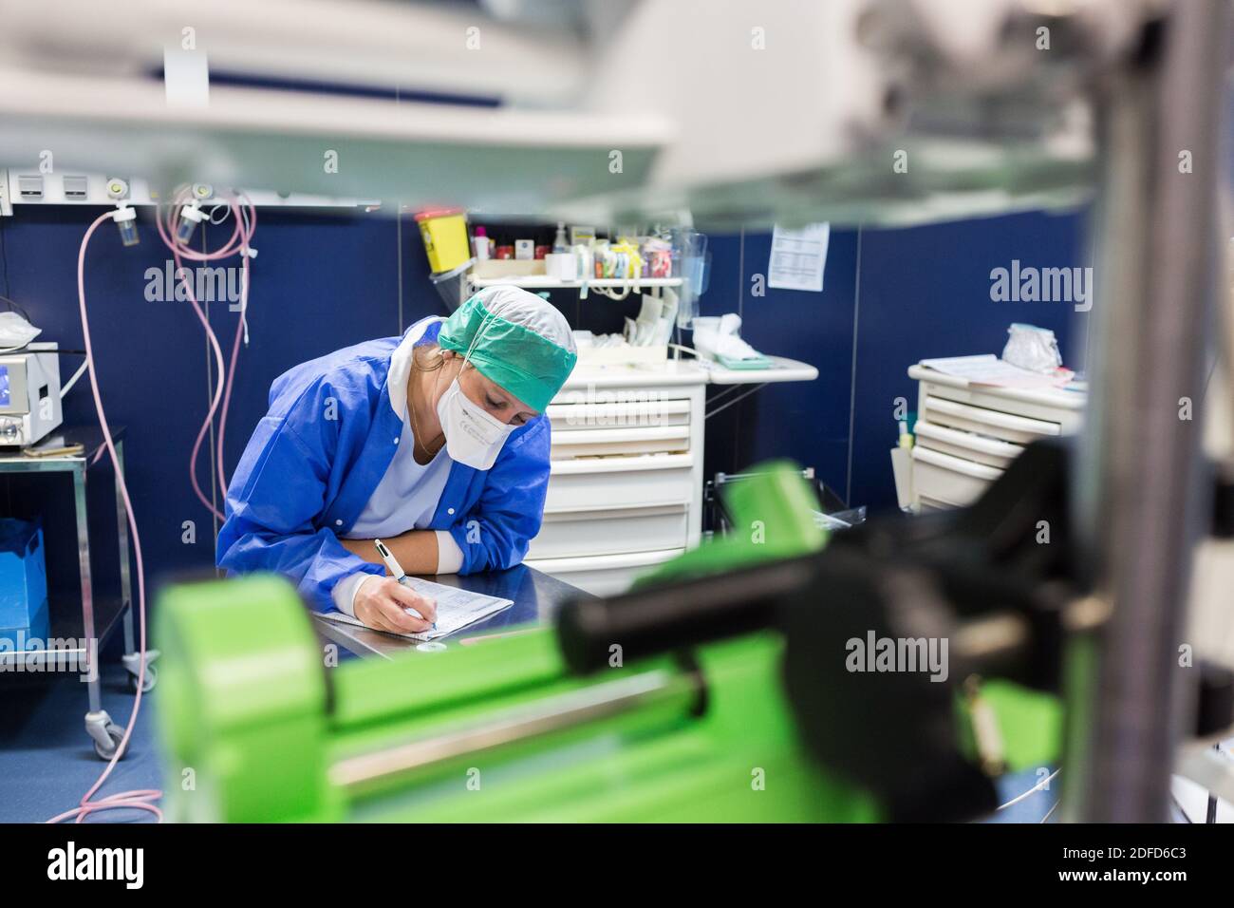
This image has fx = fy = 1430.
depth of the white n95 mask seen at (470, 428)
In cm, please. Write numbers in words.

Two hundred twenty-three centimetres

Depth of the pen seen at (396, 572) from the viewer in cm? Write numbers in words.

Two hundred twenty centimetres

Can you measure the spot at (373, 535) to the green surgical cap seen at (514, 342) in cm? Write numbers in words.

Forty-one centimetres

Does the green equipment seen at (613, 702) appear deeper in the image than the green surgical cap seen at (514, 342)? (yes/no)

No

Find the distance between the spot at (373, 535) and the camera. In cm, please. Write numbers in words.

Two hundred thirty-two centimetres

